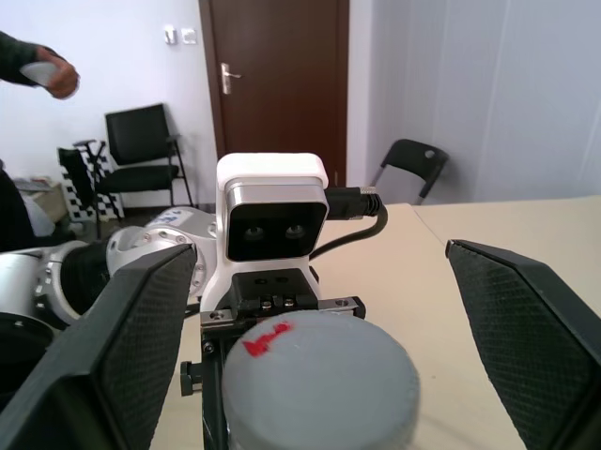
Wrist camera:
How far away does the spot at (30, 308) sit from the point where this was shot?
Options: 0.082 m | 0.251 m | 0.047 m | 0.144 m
0.251 m
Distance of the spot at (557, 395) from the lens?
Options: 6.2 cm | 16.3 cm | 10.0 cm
6.2 cm
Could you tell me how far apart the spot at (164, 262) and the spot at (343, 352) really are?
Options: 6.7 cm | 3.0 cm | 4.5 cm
4.5 cm
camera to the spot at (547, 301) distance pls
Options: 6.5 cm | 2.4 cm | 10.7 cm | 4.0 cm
6.5 cm
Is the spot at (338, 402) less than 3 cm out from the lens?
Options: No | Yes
No
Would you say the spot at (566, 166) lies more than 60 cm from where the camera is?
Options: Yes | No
Yes
